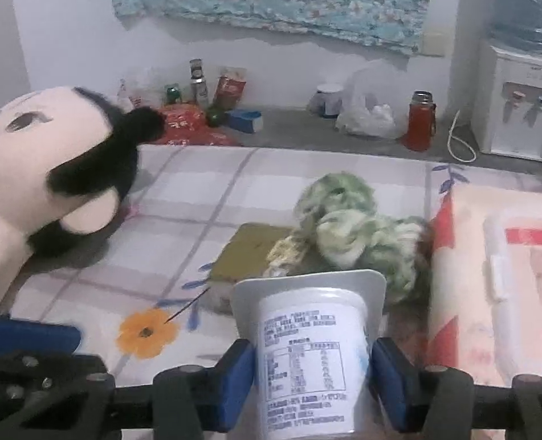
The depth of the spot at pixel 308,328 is 5 in.
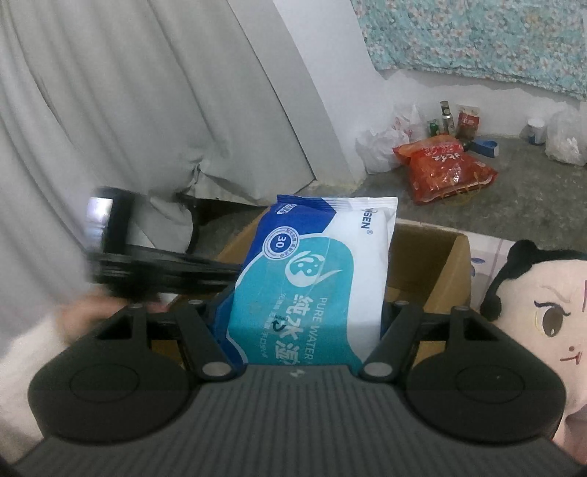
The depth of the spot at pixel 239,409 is 2 in.
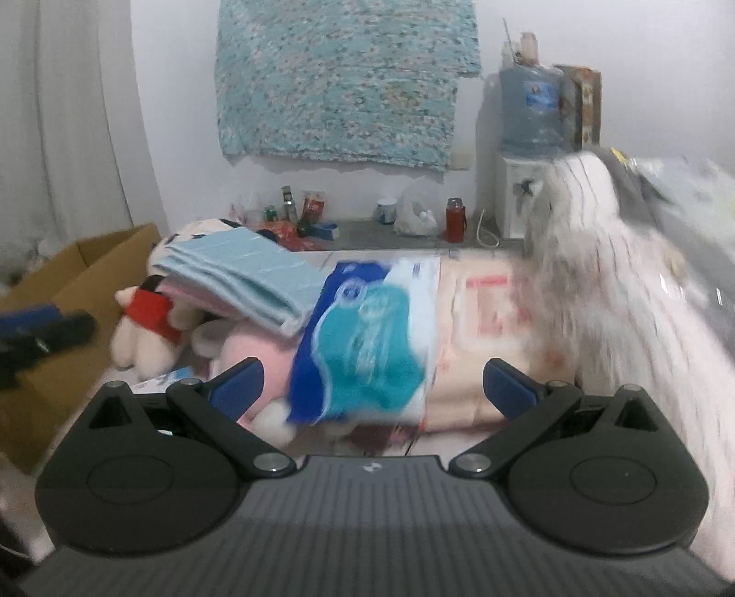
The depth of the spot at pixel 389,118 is 57 in.
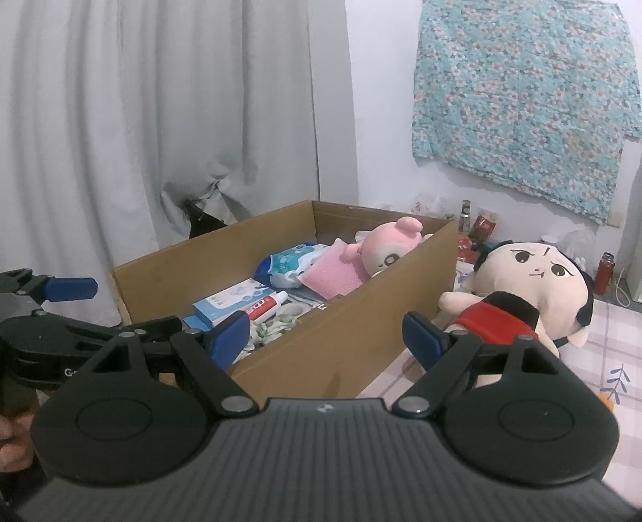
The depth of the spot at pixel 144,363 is 3 in.
